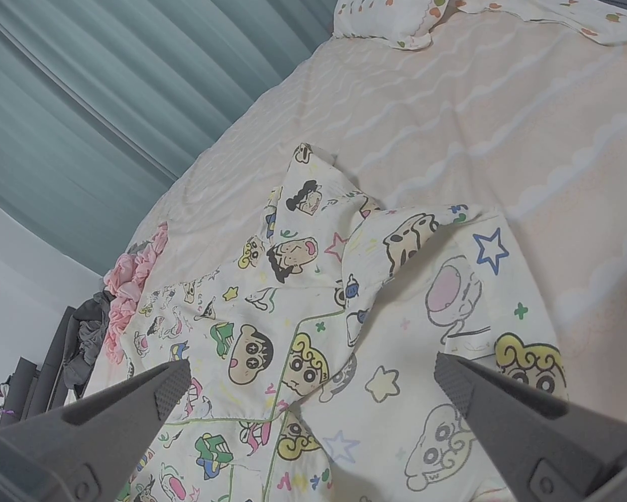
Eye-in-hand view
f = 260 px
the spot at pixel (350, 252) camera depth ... 20.4 cm.
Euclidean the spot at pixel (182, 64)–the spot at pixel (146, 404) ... 161.4 cm.
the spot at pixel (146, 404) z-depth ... 6.4 cm.
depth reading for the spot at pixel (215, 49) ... 108.0 cm.
